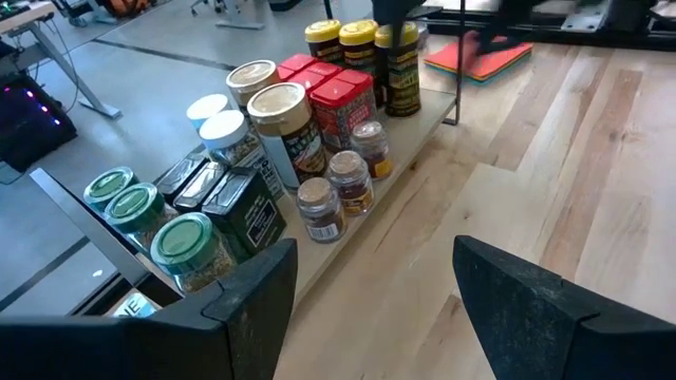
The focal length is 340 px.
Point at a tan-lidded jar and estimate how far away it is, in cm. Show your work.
Pixel: (280, 112)
Opposite edges: (265, 146), (316, 124)
Span in the image = sqrt((316 - 265)**2 + (146 - 124)**2) = 56 px
Real span ~ 5.4 cm
Distance = focal length * real span / span in the image = 340 * 5.4 / 56 = 32.8 cm
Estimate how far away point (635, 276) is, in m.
0.299
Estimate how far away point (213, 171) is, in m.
0.321
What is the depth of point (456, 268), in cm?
10.3
